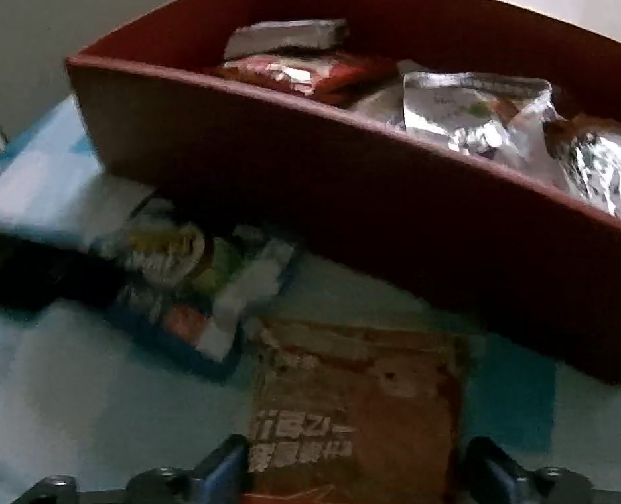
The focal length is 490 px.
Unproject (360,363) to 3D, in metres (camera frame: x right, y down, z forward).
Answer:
(0.014, 0.032, 0.140)

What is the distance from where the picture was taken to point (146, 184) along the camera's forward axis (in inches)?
9.45

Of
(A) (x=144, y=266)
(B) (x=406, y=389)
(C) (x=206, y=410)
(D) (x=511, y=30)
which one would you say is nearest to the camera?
(B) (x=406, y=389)

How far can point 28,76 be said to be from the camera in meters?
0.416

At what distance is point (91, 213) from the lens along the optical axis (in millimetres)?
235

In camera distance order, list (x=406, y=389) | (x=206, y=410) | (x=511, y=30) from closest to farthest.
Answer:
(x=406, y=389)
(x=206, y=410)
(x=511, y=30)

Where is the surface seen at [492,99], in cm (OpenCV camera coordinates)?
(7.8, -7.1, 20.4)

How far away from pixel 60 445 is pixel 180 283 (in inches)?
3.08

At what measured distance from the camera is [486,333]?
0.173 metres

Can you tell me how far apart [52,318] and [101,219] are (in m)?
0.057

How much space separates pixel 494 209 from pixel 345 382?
0.220ft

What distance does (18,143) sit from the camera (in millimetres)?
310

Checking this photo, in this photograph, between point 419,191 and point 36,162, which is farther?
point 36,162

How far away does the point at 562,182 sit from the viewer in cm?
17.9

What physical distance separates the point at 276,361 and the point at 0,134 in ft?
1.399

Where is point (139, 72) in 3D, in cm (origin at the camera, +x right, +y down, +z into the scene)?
(-7.0, -7.5, 18.5)

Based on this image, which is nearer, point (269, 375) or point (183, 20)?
point (269, 375)

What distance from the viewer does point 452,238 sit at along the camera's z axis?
0.515ft

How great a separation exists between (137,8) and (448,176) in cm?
51.9

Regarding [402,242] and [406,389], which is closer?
[406,389]

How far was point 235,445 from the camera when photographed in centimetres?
12.1

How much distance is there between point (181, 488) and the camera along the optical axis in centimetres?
9.1

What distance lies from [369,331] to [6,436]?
15.1 centimetres
